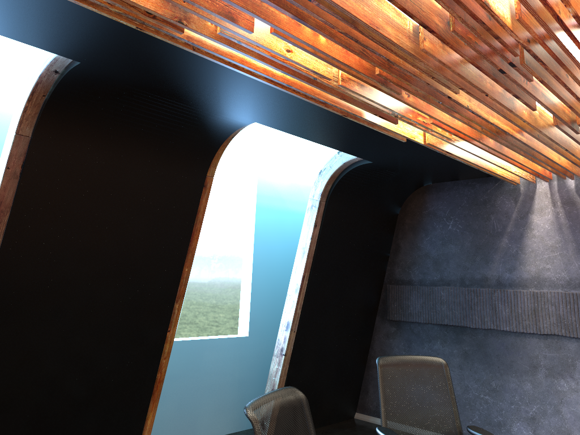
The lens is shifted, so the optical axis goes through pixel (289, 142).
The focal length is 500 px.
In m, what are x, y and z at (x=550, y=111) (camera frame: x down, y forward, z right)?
(-0.21, 3.40, 1.78)

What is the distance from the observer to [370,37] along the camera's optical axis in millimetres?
2488

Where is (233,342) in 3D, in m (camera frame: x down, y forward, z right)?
(2.42, 6.00, -0.68)

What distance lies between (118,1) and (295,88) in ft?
4.19

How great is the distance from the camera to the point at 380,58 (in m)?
2.81

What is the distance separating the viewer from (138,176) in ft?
13.6

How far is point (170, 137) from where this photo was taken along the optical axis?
4.21 meters

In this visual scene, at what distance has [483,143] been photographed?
4.21m

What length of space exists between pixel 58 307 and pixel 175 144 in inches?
61.0

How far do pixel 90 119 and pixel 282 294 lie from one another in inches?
157

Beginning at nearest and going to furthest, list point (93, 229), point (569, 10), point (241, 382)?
point (569, 10)
point (93, 229)
point (241, 382)

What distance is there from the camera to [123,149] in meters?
4.00

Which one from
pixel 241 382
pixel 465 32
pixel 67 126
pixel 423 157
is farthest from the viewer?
pixel 241 382

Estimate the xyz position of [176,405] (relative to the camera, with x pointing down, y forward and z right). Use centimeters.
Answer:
(281, 533, -122)

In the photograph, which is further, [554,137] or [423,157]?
[423,157]

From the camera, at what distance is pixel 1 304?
351 centimetres

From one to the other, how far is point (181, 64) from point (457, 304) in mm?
4641

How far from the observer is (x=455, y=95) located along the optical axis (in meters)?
3.30

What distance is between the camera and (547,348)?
17.3 ft

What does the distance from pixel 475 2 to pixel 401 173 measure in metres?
3.96

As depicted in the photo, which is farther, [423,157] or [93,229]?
[423,157]

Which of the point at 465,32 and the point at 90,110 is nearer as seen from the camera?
the point at 465,32

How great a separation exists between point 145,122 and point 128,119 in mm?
144
